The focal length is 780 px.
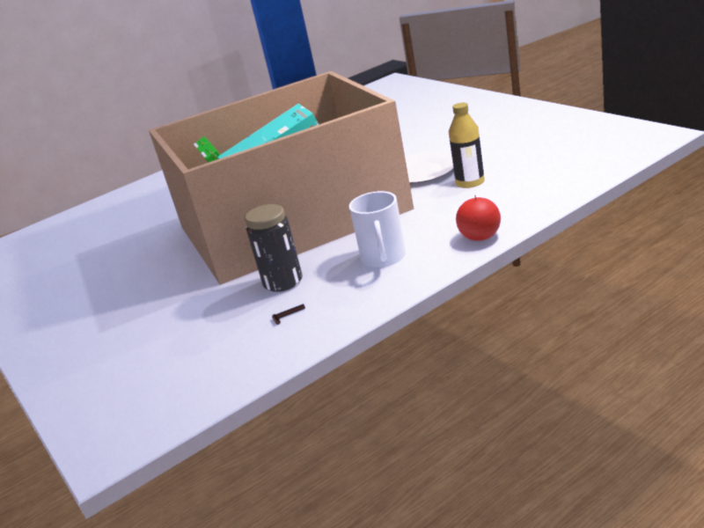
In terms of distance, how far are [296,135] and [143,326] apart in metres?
0.417

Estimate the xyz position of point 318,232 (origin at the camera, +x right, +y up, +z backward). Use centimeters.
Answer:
(-6.2, 5.8, -143.9)

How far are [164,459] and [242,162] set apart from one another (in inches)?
20.64

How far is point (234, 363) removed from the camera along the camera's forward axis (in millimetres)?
1177

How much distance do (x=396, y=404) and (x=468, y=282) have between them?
1.104m

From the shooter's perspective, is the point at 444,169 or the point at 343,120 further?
the point at 444,169

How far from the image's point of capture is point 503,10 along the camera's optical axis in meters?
2.756

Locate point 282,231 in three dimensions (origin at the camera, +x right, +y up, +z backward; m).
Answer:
(-0.114, 0.054, -1.285)

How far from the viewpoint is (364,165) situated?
142.4 cm

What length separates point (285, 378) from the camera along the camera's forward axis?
3.674 ft

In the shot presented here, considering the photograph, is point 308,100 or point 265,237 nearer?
point 265,237

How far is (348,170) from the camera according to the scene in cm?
141.5

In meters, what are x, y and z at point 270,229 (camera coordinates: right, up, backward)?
(-0.133, 0.057, -1.274)

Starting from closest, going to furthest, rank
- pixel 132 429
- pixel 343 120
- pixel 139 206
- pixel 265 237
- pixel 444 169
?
pixel 132 429 → pixel 265 237 → pixel 343 120 → pixel 444 169 → pixel 139 206

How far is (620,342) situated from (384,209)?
1.348 metres

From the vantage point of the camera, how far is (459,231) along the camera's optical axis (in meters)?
1.347

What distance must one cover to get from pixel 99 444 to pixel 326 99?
0.885 m

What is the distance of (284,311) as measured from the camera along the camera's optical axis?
49.67 inches

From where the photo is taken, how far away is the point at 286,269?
1.312 meters

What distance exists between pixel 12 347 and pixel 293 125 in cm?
62.2

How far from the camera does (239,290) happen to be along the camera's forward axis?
1.366m

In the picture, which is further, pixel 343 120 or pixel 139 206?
pixel 139 206

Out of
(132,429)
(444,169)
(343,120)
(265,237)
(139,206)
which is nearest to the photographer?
(132,429)
